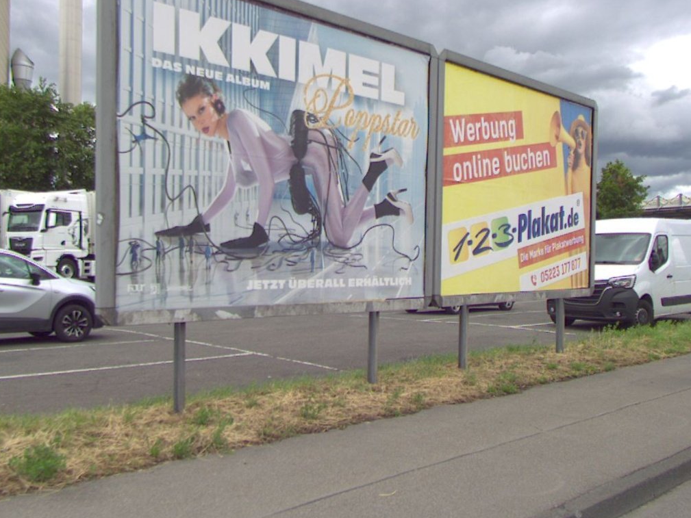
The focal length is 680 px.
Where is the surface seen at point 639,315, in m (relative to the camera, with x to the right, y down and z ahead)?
(6.10, 1.12, 14.63)

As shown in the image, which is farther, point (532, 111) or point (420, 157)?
point (532, 111)

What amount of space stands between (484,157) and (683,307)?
9938 mm

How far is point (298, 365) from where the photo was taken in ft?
29.9

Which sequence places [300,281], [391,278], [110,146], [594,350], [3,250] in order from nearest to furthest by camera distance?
[110,146] → [300,281] → [391,278] → [594,350] → [3,250]

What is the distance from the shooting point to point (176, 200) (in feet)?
17.5

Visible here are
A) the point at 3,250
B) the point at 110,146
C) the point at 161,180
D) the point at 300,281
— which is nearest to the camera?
the point at 110,146

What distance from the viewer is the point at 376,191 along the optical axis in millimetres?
6917

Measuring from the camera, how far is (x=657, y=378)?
27.0 ft

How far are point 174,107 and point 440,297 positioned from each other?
367 centimetres

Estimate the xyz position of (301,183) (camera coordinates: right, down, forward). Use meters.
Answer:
(-0.41, -0.67, 6.24)

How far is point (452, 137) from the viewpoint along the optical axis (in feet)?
25.4

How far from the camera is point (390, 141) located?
7.05 m

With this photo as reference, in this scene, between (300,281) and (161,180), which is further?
(300,281)

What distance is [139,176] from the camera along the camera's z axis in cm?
512

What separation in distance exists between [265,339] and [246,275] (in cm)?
625

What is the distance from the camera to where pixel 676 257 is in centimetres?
1559

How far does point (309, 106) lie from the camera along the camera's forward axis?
6.31 metres

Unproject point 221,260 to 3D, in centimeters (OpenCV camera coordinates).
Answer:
(-105, 1, 567)

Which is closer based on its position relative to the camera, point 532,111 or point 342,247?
point 342,247

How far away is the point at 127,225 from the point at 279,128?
5.56 feet

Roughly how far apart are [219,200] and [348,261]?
5.11ft

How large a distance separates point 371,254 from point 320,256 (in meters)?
0.69
